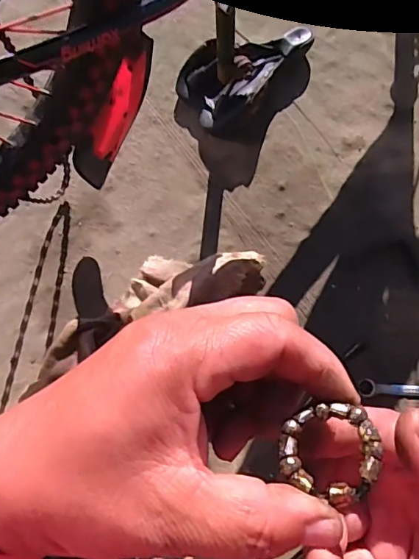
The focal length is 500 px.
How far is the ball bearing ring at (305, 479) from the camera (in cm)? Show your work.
Edges: (336, 402), (336, 508)
Actual size ≈ 3.9 cm
Apparent size = 508 - 402 = 106 px
Depth = focal length * actual size / apparent size = 500 * 3.9 / 106 = 18.4 cm
